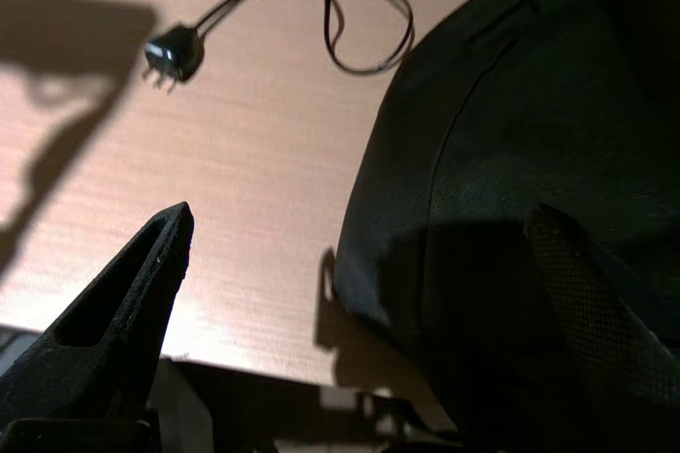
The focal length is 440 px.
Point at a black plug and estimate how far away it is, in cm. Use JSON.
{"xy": [175, 49], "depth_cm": 31.2}
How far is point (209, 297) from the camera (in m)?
0.285
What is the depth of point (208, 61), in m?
0.336
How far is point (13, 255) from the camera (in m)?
0.280
